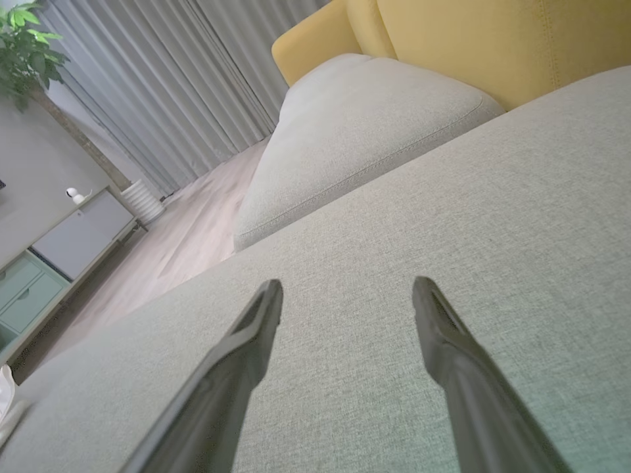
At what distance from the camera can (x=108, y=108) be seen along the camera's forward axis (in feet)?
11.86

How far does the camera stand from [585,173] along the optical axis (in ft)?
0.69

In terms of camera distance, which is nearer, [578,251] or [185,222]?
[578,251]

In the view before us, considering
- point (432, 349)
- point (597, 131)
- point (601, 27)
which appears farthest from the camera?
point (601, 27)

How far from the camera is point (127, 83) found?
137.51 inches

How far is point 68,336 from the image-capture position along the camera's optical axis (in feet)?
6.38

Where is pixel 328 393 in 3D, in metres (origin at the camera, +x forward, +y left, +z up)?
(0.180, -0.007, -0.091)

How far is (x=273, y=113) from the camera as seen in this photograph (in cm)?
359.2

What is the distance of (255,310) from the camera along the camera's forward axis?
9.1 cm

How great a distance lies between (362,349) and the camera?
0.19 m

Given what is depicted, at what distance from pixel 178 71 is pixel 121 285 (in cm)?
235.2

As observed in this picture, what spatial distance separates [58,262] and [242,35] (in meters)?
2.53

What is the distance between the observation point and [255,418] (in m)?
0.19

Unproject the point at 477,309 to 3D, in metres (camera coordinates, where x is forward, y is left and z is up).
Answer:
(0.171, -0.090, -0.040)

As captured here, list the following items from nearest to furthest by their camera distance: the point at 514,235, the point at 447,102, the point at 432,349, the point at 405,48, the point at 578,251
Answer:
the point at 432,349 < the point at 578,251 < the point at 514,235 < the point at 447,102 < the point at 405,48

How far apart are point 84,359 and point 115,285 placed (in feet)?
6.71

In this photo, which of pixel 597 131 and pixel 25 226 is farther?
pixel 25 226

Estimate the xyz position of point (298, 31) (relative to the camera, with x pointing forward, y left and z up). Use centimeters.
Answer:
(253.8, 12.4, 152.6)

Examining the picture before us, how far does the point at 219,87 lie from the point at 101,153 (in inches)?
50.63

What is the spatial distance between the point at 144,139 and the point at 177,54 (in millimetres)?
979

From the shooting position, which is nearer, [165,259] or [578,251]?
[578,251]

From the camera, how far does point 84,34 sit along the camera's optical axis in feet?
10.77

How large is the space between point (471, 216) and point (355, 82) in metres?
0.95
